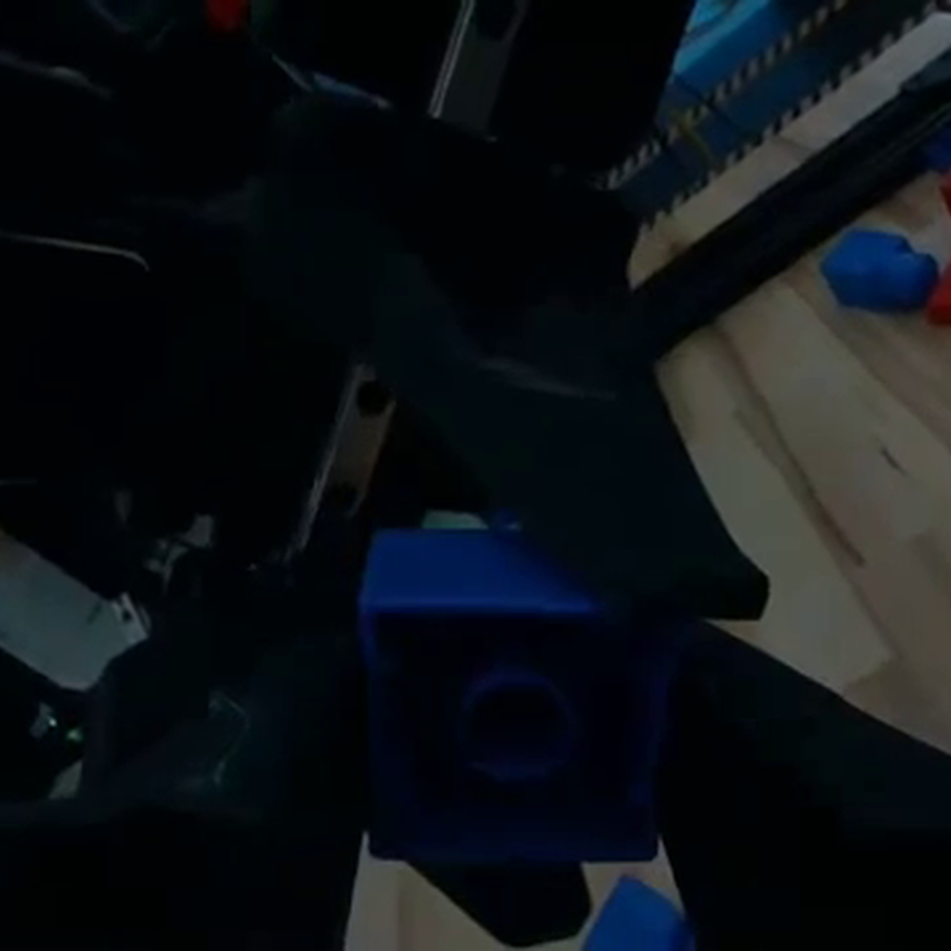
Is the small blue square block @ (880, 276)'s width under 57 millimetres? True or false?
True
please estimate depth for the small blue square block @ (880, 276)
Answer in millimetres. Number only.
466
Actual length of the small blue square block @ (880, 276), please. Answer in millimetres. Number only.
60
